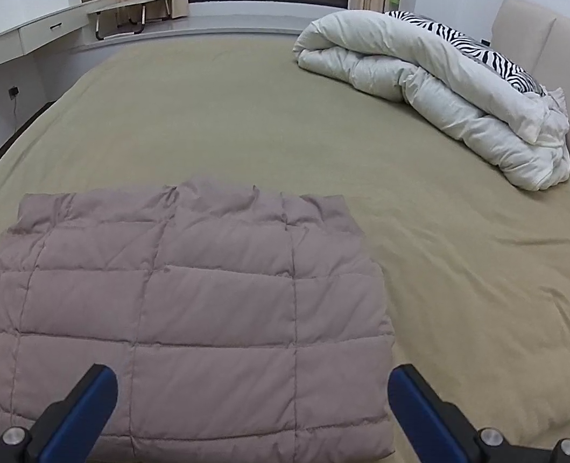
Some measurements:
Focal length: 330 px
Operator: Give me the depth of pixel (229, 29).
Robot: About 1.839 meters from the camera.
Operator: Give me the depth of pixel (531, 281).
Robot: About 0.434 meters from the camera.
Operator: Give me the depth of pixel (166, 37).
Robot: About 1.843 meters from the camera.
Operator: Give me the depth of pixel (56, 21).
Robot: About 1.350 meters from the camera.
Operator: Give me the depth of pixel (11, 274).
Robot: About 0.256 meters from the camera.
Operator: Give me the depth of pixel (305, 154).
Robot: About 0.607 meters from the camera.
